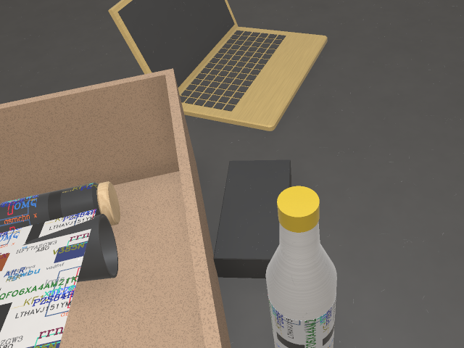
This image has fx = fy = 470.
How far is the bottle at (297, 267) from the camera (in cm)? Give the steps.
Real size ≈ 5.5 cm
Opposite edges: (267, 267), (334, 267)
Apparent size = 334 - 267 = 67 px
Distance from the camera = focal length × real size / apparent size = 470 × 5.5 / 67 = 38.6 cm
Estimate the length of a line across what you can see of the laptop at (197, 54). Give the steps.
Real size ≈ 31.8 cm
Opposite edges: (116, 25), (296, 90)
Apparent size = √((296 - 116)² + (90 - 25)²) = 191 px
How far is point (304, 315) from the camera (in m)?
0.39
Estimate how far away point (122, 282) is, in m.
0.58
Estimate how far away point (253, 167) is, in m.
0.64
